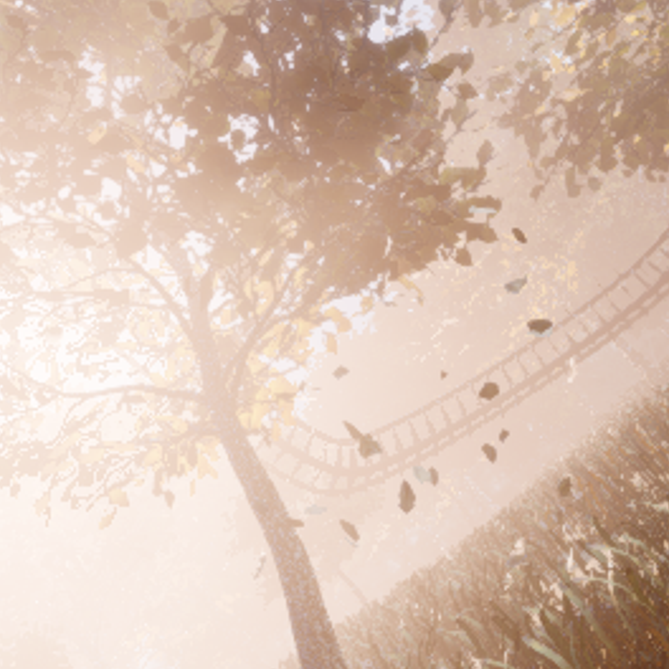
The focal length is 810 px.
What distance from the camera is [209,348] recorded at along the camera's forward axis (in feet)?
43.5

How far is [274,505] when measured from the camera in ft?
40.5

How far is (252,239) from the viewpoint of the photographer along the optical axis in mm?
11941

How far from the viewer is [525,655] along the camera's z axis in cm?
1001

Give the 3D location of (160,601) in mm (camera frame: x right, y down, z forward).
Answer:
(-12266, 17948, 61699)

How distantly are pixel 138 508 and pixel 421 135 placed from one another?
147 feet

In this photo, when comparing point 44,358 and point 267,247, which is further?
point 44,358

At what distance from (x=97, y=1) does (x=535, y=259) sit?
50701mm

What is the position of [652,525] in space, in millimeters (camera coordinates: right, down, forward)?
(5247, 2985, 14206)

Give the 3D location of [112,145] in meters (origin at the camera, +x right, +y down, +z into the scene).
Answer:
(-2.58, -2.23, 9.15)

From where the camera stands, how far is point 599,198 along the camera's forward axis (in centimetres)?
5494

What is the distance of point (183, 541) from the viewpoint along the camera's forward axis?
65407 millimetres

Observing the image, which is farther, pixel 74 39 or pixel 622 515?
pixel 622 515

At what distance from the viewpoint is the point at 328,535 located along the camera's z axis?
4852 cm

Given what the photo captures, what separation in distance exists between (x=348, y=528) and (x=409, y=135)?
6.27 metres

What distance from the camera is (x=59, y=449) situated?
1373cm

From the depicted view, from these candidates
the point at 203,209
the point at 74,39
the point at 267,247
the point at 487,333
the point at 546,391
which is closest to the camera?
the point at 203,209

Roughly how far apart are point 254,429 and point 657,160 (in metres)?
17.0

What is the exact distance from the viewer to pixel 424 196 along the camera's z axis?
42.8 ft

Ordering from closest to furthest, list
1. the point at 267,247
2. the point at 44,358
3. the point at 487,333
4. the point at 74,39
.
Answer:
1. the point at 267,247
2. the point at 74,39
3. the point at 44,358
4. the point at 487,333

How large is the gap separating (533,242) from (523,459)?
3261 centimetres

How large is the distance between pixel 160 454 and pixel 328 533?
30876mm

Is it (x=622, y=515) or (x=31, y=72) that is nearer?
(x=31, y=72)
